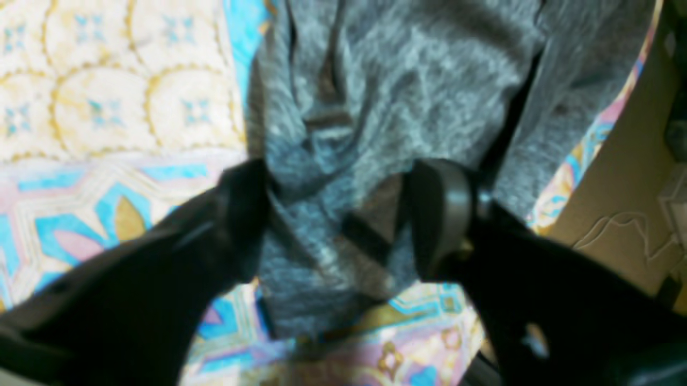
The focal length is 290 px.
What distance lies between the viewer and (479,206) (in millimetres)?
76

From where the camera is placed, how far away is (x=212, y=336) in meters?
0.114

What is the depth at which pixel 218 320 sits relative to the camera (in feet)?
0.372

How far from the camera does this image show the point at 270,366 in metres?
0.122

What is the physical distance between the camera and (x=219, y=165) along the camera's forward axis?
4.19 inches

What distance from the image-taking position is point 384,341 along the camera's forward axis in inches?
5.34

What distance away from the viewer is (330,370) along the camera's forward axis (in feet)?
0.427

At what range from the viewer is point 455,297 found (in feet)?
0.472
